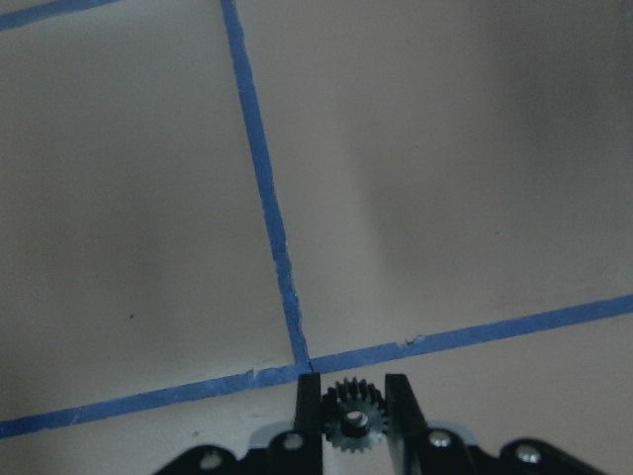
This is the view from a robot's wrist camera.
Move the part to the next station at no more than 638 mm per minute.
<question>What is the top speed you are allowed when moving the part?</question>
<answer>638 mm per minute</answer>
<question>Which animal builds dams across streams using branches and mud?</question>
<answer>A beaver</answer>
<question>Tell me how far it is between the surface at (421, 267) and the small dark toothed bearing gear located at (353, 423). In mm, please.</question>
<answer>I get 127mm.</answer>
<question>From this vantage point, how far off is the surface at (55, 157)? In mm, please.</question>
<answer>The depth is 268mm.</answer>
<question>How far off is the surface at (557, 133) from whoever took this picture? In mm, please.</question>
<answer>Maybe 253mm.</answer>
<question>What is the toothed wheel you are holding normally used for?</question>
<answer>Passing on turning motion</answer>
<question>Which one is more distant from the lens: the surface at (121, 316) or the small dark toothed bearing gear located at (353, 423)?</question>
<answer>That's the surface at (121, 316).</answer>
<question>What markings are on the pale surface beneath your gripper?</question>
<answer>Straight blue lines</answer>
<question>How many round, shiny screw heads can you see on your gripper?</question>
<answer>You can see four round, shiny screw heads.</answer>
